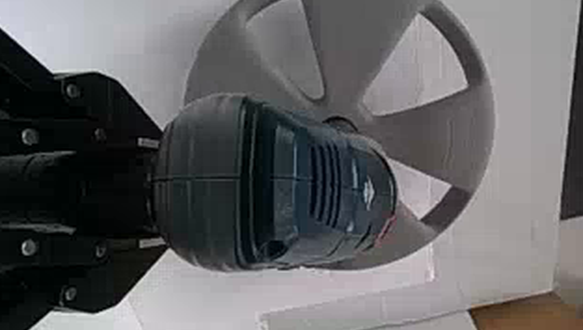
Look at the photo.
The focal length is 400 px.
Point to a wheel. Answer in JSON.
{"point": [438, 133]}
